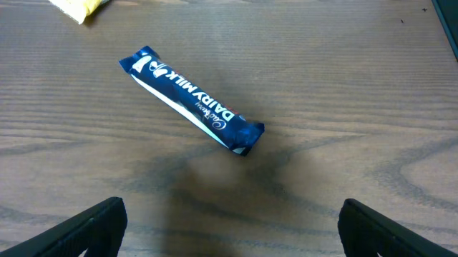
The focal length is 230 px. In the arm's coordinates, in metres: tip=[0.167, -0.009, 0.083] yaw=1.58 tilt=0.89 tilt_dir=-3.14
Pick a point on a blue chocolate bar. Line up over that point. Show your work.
Blue chocolate bar: pixel (237, 133)
Where the gripper would land: (228, 223)
Gap right in the image: about 0.008 m
Gap up in the image: about 0.068 m
Image right, in the arm's axes = (cos(yaw), sin(yaw)) = (cos(1.58), sin(1.58)) = (-0.009, 1.000)
Image up, in the arm's axes = (-sin(yaw), cos(yaw)) = (-1.000, -0.009)
Move = gap right * image right + gap up * image up = 0.008 * (-0.009, 1.000) + 0.068 * (-1.000, -0.009) = (-0.068, 0.007) m
Goal = tip + move = (0.167, -0.009) + (-0.068, 0.007) = (0.099, -0.002) m
Distance to move = sqrt((-0.068)^2 + 0.007^2) = 0.068 m
Already lined up (within 0.02 m)? 0.068 >= 0.02, so no
